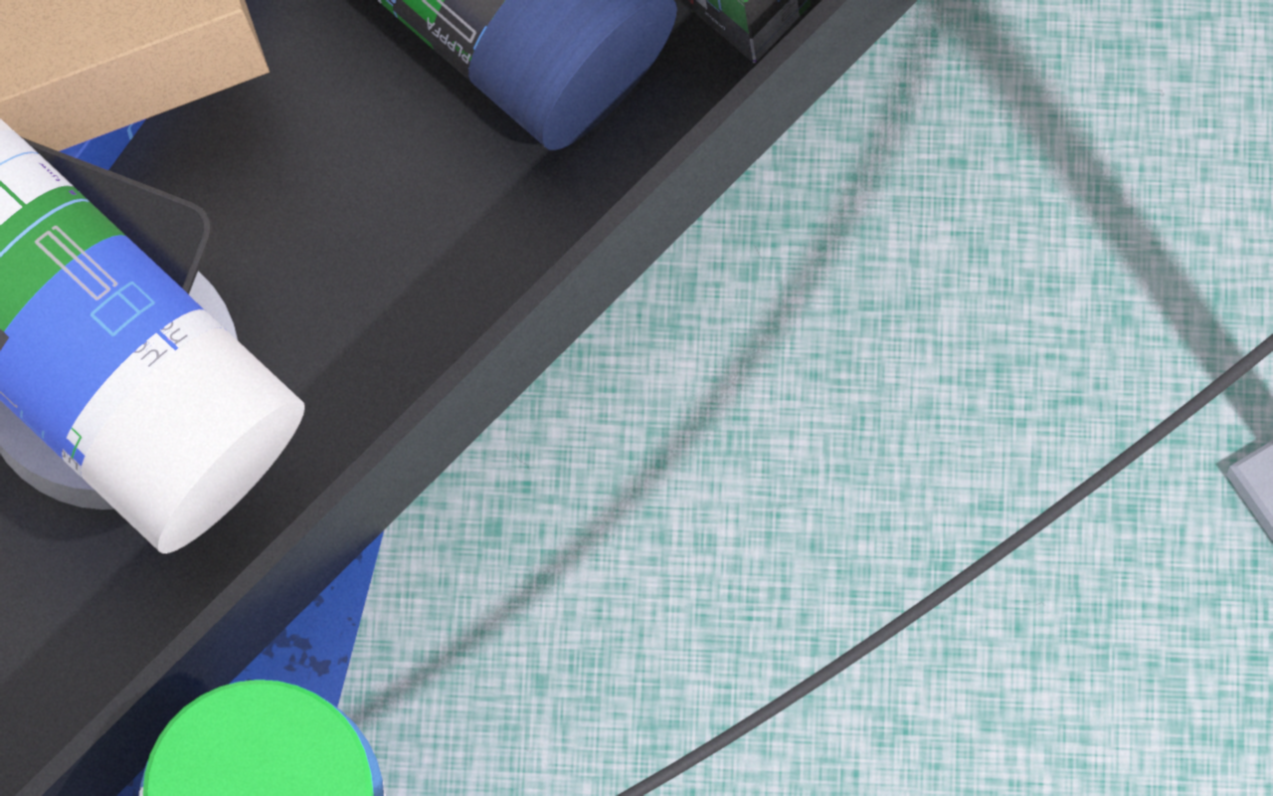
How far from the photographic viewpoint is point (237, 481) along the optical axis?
1.665 metres

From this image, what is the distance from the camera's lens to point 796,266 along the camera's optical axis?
5.819 feet

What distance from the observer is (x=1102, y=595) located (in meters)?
1.728

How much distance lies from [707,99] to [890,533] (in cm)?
19.3

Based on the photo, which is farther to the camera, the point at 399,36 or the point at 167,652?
the point at 399,36

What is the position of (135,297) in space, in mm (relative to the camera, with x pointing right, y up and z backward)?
(-182, 37, -1637)

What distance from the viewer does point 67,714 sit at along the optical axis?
1.710 metres

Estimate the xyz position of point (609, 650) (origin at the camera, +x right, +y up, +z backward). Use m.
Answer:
(-0.010, -0.097, -1.722)

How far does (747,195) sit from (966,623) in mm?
195

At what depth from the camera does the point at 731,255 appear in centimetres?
177.5

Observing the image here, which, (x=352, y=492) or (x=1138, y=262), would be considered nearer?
(x=352, y=492)

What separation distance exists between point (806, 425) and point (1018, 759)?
156 mm

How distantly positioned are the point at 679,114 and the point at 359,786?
0.341 meters

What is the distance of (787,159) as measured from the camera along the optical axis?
1.789 m

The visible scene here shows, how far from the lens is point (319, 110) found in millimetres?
1791

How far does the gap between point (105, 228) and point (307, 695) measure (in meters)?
0.194

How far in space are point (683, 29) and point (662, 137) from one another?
0.157 ft

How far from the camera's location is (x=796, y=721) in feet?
5.618

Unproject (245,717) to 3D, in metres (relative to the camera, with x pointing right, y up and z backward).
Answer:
(-0.139, -0.114, -1.597)

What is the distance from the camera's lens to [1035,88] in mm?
1798
